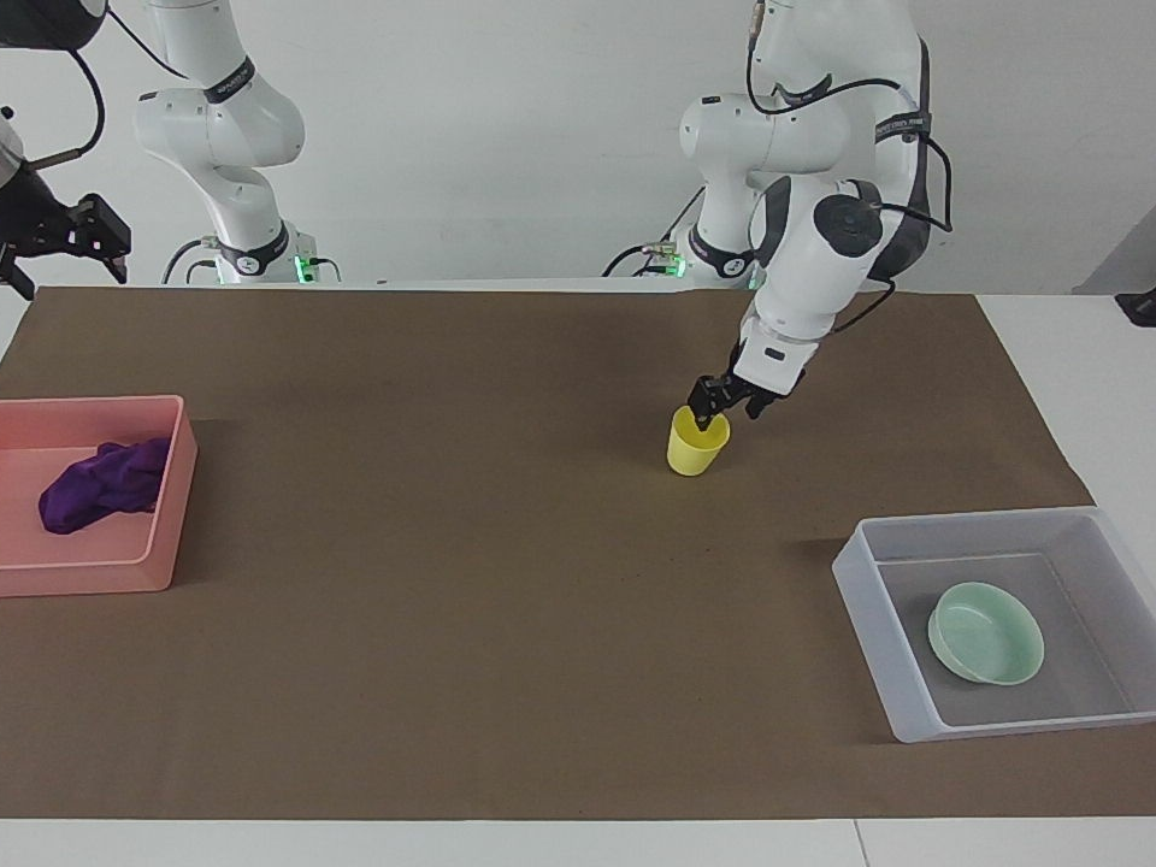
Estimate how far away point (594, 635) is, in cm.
90.2
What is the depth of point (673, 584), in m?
0.943
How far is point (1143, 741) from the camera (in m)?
0.846
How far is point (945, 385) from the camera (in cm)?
114.5
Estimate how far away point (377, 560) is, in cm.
95.3
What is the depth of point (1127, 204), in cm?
191.3
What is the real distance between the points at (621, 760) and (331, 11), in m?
1.418
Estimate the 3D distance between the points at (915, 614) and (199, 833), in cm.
86.5
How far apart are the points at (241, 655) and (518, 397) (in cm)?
52.0
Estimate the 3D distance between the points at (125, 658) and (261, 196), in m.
0.733
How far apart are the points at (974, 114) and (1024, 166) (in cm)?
25.7
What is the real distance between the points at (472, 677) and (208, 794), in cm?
30.7
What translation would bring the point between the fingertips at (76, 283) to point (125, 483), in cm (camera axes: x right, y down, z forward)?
-5.0, 21.5, 20.7
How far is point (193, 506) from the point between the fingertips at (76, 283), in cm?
35.0
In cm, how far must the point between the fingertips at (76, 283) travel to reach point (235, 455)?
35.6
